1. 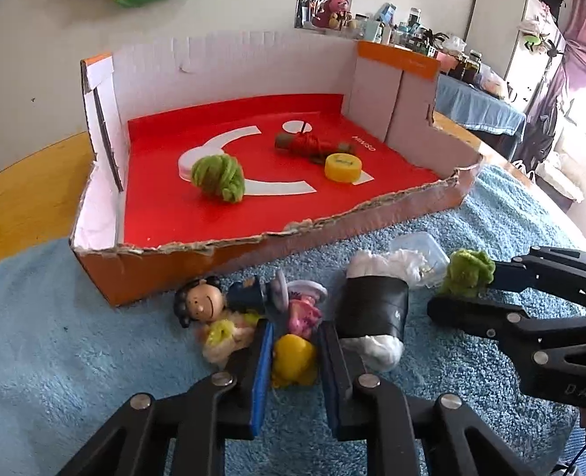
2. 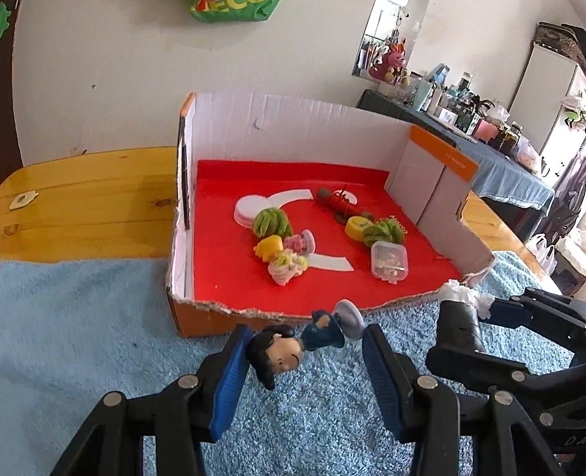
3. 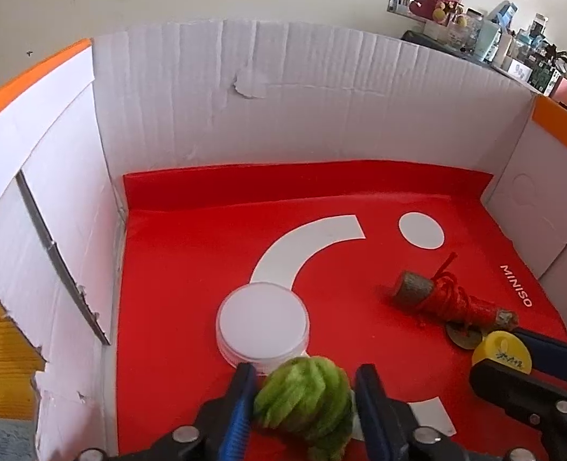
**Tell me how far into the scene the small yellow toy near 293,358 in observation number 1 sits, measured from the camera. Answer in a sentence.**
I'd say 9.8 cm.

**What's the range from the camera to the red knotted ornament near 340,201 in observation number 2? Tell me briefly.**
29.8 cm from the camera.

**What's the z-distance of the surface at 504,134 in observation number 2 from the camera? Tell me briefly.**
112.6 cm, roughly.

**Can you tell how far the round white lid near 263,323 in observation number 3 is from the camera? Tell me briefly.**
About 13.0 cm.

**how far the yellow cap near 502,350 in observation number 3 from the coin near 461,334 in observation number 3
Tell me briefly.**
Just about 2.7 cm.

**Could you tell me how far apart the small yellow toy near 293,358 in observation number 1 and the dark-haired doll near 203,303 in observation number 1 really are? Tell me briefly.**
Approximately 4.6 cm.

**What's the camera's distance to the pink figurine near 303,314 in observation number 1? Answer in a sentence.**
The depth is 11.7 cm.

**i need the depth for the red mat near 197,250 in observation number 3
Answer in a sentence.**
The camera is 16.8 cm from the red mat near 197,250 in observation number 3.

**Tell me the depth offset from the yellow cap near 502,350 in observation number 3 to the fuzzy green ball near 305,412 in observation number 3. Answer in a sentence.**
I'd say -2.5 cm.

